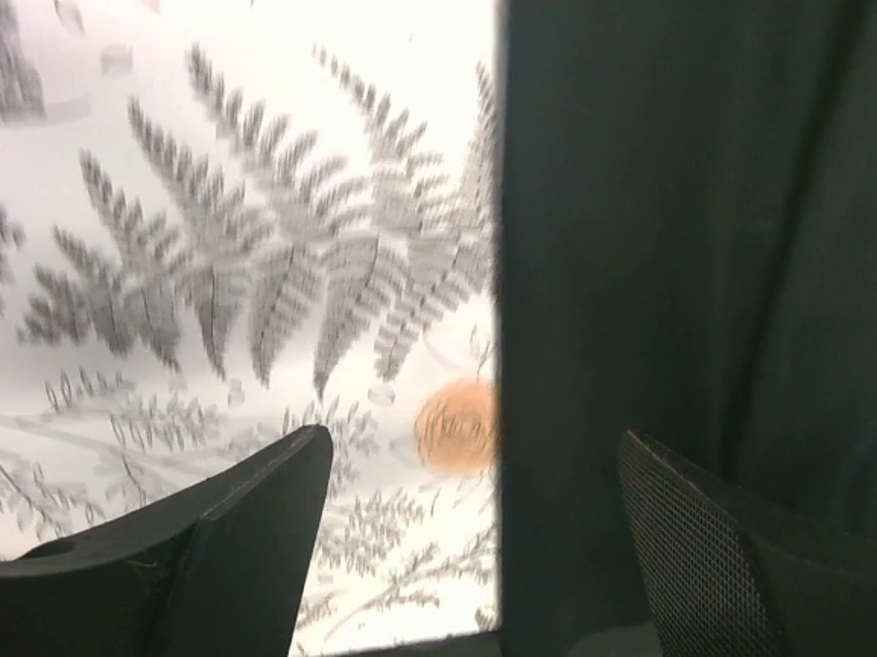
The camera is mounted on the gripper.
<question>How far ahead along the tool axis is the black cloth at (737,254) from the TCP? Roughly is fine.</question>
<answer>0.09 metres</answer>
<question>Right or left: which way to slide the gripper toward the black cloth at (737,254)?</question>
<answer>Right</answer>
